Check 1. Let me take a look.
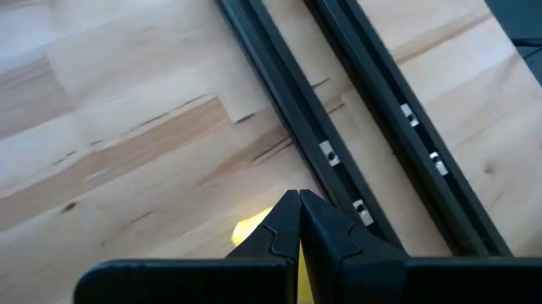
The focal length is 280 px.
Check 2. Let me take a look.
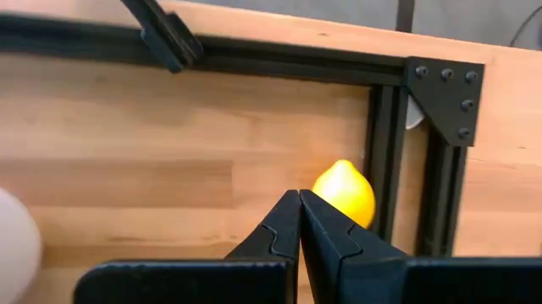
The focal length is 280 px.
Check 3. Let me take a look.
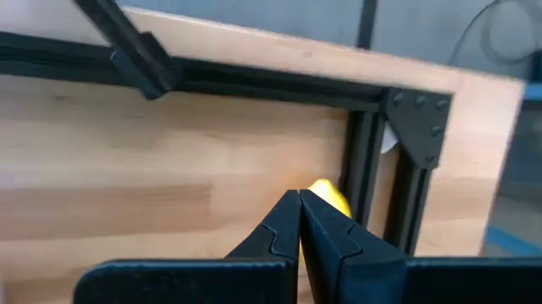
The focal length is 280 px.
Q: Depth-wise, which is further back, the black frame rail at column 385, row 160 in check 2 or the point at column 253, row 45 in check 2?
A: The black frame rail at column 385, row 160 in check 2 sits farther back.
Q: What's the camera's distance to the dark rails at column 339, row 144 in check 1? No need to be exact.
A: Approximately 148 millimeters.
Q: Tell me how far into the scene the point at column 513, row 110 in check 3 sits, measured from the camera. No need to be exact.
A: The depth is 263 millimeters.
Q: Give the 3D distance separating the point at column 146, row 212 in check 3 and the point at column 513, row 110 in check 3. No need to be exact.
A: I get 337 millimeters.
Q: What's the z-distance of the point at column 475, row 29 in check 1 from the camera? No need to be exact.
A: 199 millimeters from the camera.
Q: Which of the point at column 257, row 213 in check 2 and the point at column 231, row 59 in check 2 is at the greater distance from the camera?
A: Farther: the point at column 257, row 213 in check 2
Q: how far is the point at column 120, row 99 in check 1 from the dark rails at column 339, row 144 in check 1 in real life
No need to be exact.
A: Just about 124 millimeters.
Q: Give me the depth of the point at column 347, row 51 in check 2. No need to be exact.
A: Estimated at 179 millimeters.
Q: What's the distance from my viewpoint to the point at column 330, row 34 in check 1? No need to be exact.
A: About 173 millimeters from the camera.
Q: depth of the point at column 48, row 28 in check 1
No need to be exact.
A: Its depth is about 153 millimeters.
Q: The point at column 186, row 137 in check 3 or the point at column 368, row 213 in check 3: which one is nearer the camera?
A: The point at column 186, row 137 in check 3 sits closer.
